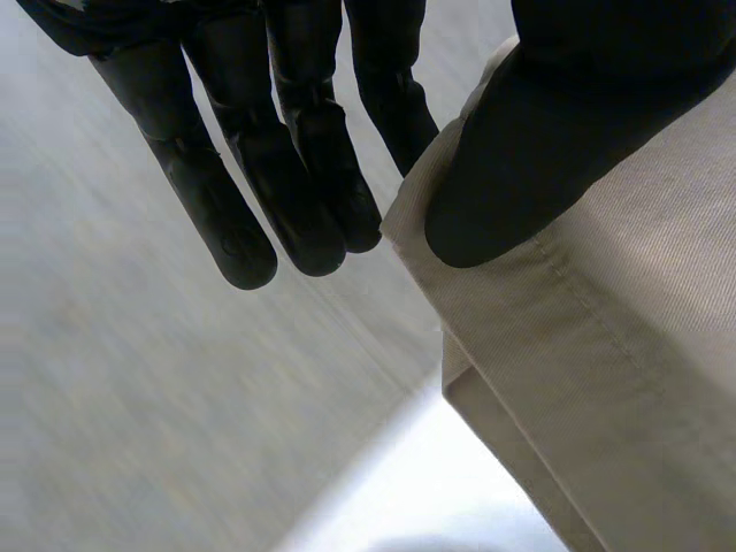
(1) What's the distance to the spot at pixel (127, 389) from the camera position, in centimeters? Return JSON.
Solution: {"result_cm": 55.1}
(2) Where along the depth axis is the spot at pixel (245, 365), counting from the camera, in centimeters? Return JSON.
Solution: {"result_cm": 59.7}
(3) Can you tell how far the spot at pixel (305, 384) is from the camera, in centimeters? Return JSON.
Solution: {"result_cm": 61.9}
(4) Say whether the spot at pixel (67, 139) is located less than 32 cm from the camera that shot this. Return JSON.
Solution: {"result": false}
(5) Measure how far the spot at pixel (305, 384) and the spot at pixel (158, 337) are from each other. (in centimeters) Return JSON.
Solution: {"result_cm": 19.9}
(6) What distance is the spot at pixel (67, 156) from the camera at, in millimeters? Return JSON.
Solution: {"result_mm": 551}
